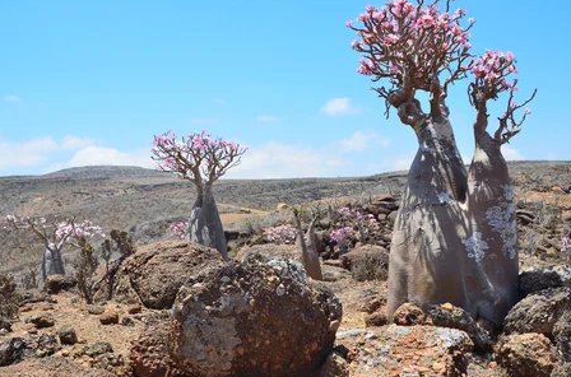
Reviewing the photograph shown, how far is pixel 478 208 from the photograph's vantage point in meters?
5.46

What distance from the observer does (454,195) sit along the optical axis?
559cm

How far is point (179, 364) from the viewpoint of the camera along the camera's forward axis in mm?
4030

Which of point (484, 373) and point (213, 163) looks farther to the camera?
point (213, 163)

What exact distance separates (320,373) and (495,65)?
12.2ft

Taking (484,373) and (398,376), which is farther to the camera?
(484,373)

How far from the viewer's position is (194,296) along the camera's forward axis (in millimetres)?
4034

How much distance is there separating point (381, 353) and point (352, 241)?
28.9ft

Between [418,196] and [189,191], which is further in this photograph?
[189,191]

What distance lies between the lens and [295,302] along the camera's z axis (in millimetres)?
4208

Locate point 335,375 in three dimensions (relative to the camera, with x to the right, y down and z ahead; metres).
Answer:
(0.38, 1.42, 4.10)

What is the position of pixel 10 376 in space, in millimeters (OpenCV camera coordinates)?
(-1751, 1202, 3516)

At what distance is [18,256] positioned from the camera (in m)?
24.7

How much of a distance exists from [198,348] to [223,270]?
60 centimetres

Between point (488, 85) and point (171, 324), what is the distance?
404cm

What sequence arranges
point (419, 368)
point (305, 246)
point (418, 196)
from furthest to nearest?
point (305, 246) > point (418, 196) > point (419, 368)

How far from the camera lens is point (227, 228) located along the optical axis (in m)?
16.7

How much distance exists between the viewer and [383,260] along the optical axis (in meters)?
9.47

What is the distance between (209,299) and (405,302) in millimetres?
2294

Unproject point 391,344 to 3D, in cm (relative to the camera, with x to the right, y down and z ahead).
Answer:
(74, 109, 373)

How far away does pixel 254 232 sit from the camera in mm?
15501

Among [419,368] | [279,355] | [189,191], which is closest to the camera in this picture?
[419,368]

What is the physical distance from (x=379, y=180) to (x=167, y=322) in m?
41.9
